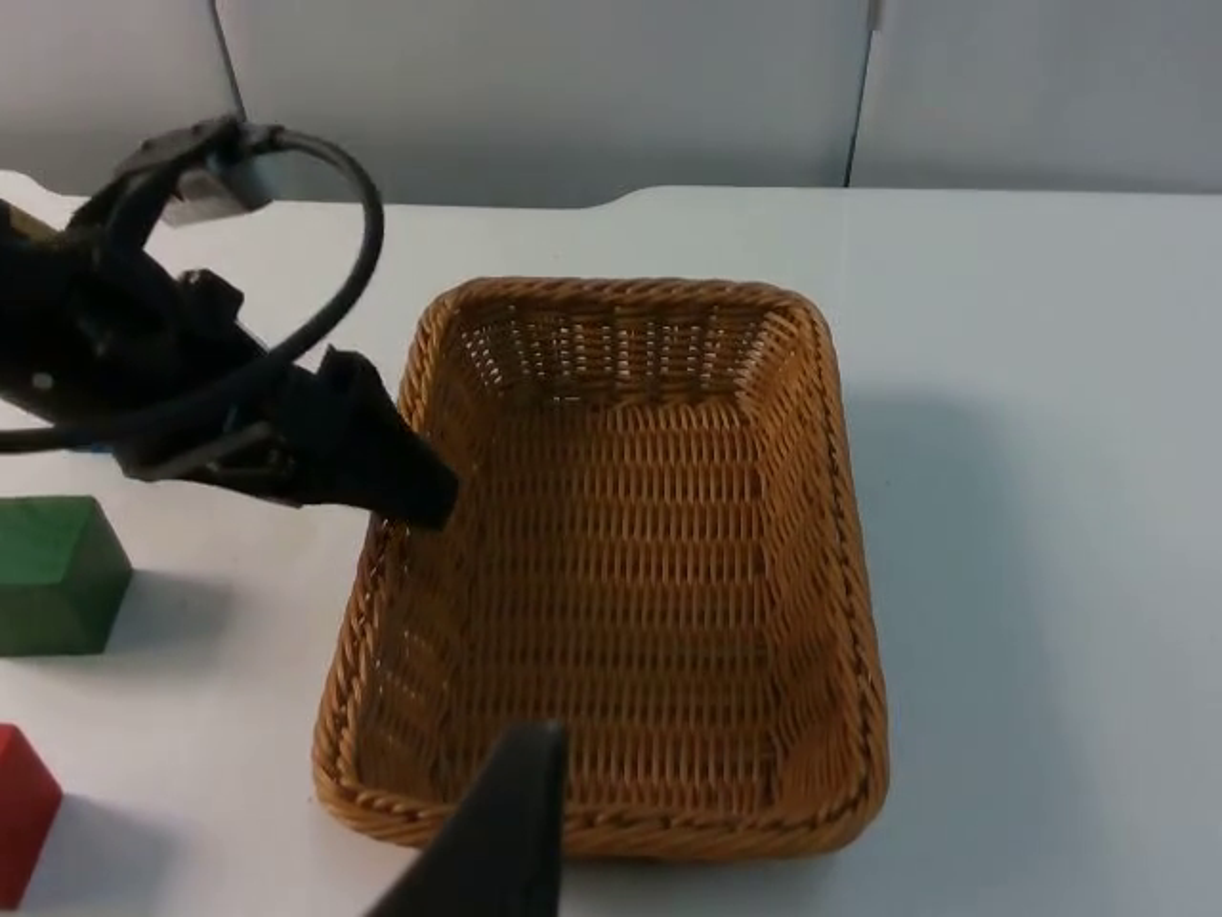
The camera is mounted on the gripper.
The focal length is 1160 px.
What's the actual width across the basket?
A: 20.4 cm B: 6.5 cm C: 9.6 cm D: 13.9 cm
A: 20.4 cm
